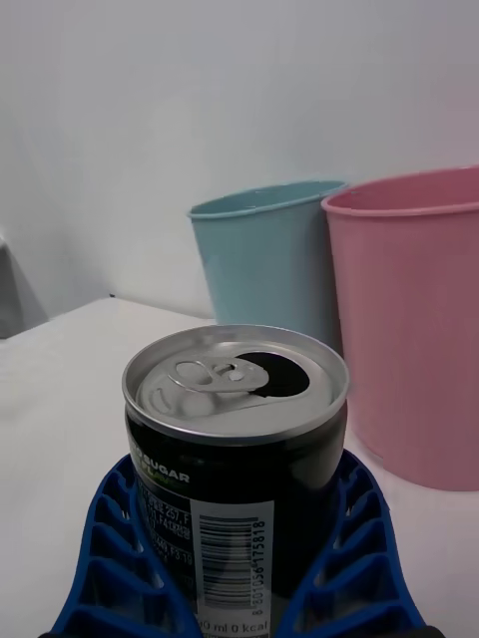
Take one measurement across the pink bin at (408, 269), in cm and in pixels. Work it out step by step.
Actual size ≈ 25.7 cm
Edges: (401, 176), (401, 476)
Size in pixels = 476 − 176 = 300 px
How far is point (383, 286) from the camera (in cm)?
26.2
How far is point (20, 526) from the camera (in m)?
0.354
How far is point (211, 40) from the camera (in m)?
0.463
